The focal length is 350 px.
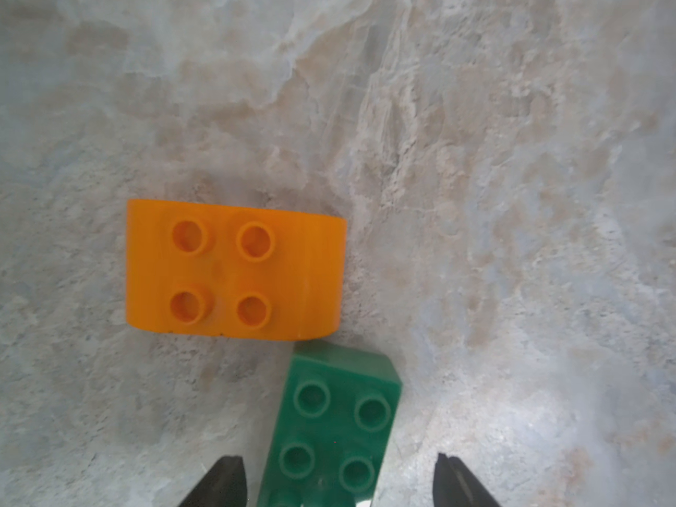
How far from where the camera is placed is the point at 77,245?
0.322 ft

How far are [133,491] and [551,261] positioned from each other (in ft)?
0.477

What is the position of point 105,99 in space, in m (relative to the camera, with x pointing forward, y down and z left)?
(0.095, -0.038, 0.061)

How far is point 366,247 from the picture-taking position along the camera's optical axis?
0.338 feet

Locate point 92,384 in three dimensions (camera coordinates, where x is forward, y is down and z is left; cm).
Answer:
(10.2, 3.6, 7.2)

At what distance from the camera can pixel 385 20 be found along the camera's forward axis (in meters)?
0.099

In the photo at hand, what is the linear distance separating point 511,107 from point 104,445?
0.153m

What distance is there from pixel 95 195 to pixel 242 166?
1.60 inches

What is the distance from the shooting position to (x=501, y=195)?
0.344 feet

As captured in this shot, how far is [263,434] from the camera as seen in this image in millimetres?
105

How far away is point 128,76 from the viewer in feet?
0.312

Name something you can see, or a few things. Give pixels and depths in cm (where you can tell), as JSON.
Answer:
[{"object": "orange brick", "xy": [233, 270], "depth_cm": 8.8}, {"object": "dark green brick", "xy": [325, 462]}]

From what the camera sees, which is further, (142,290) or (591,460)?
(591,460)

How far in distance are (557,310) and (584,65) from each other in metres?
0.068

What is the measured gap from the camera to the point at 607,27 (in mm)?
103

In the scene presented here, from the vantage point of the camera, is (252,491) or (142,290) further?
(252,491)

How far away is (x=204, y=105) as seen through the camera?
9.8cm
